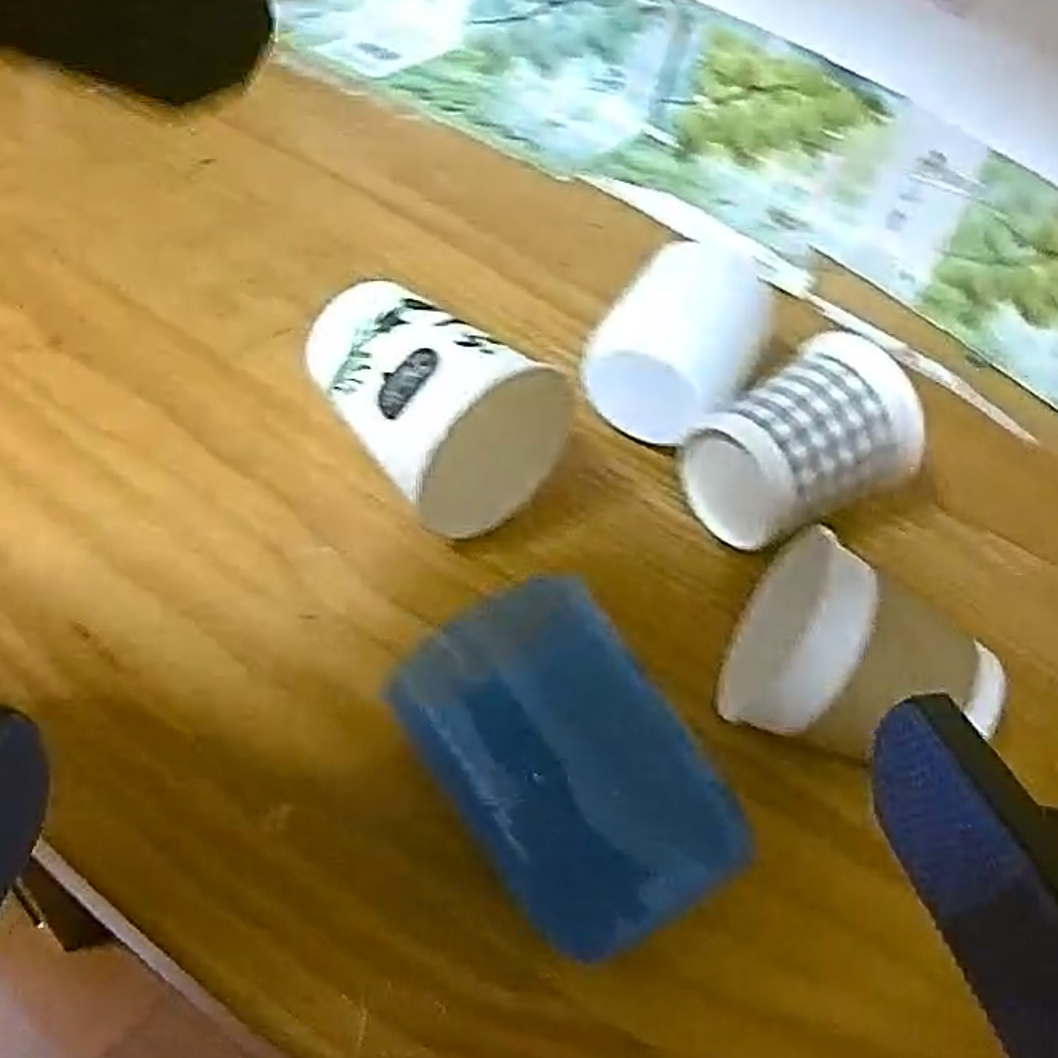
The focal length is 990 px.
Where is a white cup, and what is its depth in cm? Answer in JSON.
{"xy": [461, 419], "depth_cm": 31.9}
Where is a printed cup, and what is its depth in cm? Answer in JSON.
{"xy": [827, 434], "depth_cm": 36.1}
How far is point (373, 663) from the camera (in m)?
0.319
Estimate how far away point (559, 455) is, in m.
0.375
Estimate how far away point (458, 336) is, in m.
0.347
